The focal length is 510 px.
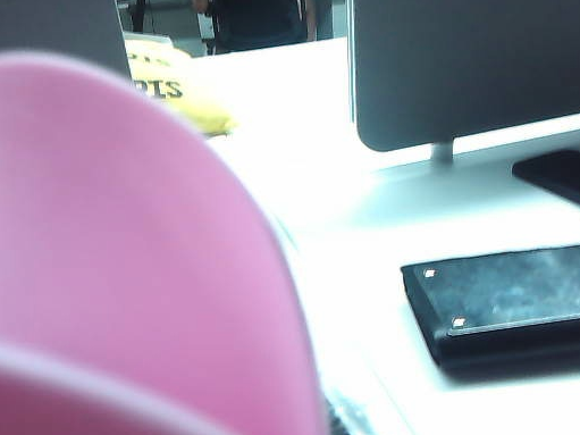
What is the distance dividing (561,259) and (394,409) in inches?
5.74

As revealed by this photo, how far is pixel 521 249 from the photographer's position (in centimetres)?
33.9

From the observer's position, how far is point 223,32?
2.769 metres

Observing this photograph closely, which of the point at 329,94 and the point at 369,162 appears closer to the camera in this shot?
the point at 369,162

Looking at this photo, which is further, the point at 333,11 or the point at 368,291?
the point at 333,11

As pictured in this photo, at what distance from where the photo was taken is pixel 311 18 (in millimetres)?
3303

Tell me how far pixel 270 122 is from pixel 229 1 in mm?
2229

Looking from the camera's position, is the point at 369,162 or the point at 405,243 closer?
the point at 405,243

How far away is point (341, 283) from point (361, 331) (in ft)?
0.170

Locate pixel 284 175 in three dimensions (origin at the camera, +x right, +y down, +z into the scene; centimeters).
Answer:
(-0.6, -4.5, 55.0)

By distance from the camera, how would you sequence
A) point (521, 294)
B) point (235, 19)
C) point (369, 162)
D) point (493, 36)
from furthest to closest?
point (235, 19) → point (369, 162) → point (493, 36) → point (521, 294)

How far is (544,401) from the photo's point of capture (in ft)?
0.888

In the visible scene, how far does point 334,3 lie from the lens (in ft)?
11.376

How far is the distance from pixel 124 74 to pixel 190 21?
3.216 meters

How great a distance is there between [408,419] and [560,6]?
430 mm

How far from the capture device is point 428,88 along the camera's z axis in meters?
0.494

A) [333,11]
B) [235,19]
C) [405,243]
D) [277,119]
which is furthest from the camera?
[333,11]

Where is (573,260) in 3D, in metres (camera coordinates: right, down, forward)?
(0.174, 0.026, 0.325)

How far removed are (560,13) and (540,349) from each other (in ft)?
1.199

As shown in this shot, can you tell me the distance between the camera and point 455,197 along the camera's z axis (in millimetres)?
476

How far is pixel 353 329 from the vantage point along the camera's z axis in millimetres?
329

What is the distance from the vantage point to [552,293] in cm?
30.1

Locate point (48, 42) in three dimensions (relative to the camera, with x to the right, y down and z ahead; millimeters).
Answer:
(-177, -128, 370)
